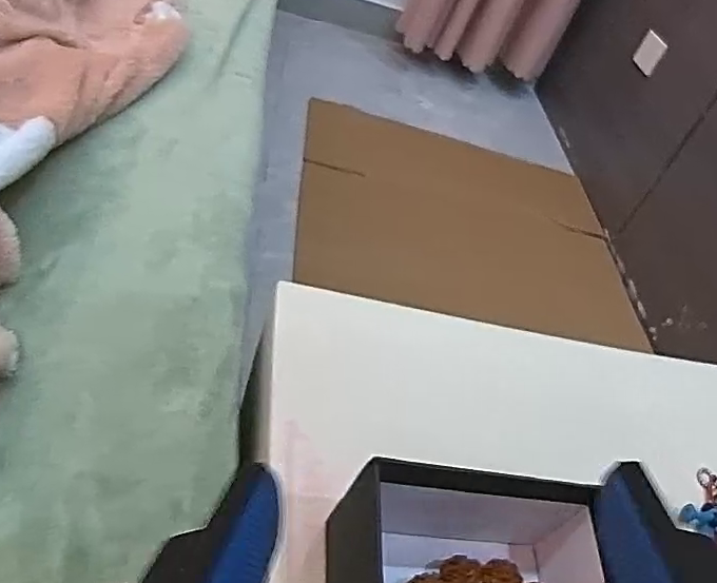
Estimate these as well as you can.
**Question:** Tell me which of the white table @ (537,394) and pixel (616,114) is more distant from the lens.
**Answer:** Pixel (616,114)

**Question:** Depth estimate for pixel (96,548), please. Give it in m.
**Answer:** Approx. 0.219 m

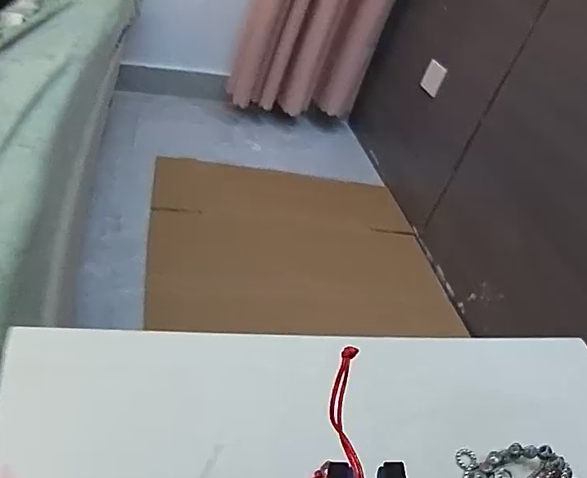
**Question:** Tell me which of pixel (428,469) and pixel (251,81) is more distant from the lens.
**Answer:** Pixel (251,81)

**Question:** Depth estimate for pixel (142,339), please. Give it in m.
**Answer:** Approx. 0.273 m

